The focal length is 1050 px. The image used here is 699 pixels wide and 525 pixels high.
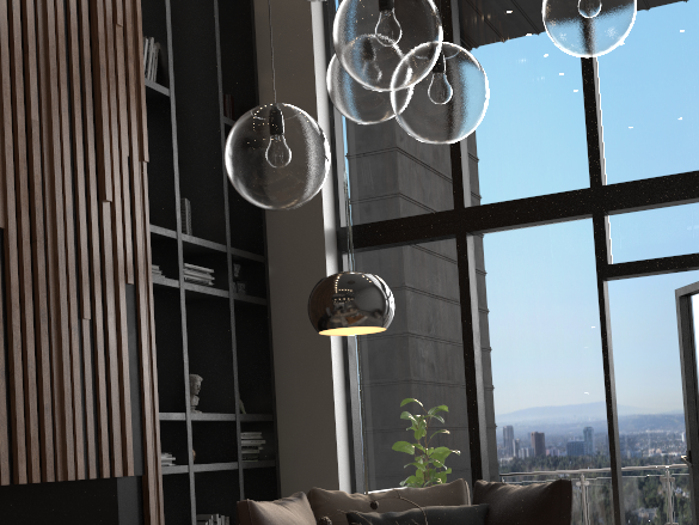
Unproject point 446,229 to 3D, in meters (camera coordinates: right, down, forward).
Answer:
(0.60, -0.20, 6.55)

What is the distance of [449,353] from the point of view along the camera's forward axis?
653 centimetres

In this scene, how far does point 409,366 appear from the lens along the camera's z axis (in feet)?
21.8

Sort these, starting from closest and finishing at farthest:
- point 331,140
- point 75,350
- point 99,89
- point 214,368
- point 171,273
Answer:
point 75,350
point 99,89
point 171,273
point 214,368
point 331,140

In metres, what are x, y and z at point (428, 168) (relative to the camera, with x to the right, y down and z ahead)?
(0.51, -0.59, 6.78)

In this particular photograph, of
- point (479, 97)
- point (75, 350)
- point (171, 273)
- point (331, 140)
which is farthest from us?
point (331, 140)

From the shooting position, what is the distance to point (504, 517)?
438 centimetres

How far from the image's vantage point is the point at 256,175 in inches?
92.0

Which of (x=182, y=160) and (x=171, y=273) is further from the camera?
(x=182, y=160)

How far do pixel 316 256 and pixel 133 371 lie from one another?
183cm

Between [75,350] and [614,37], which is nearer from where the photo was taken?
[614,37]

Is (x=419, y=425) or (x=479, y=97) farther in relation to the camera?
(x=419, y=425)

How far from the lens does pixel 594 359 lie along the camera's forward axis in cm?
612

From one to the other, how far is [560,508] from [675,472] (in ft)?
64.6

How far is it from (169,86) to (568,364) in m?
2.82

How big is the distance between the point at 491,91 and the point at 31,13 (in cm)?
287

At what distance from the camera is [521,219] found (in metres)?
6.34

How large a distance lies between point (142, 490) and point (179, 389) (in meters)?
0.82

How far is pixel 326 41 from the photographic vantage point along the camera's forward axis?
23.3 feet

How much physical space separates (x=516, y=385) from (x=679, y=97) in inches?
75.7

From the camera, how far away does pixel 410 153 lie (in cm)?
685

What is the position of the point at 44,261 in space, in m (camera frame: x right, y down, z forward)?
(-1.36, 0.00, 4.79)

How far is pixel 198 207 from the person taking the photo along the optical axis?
660cm
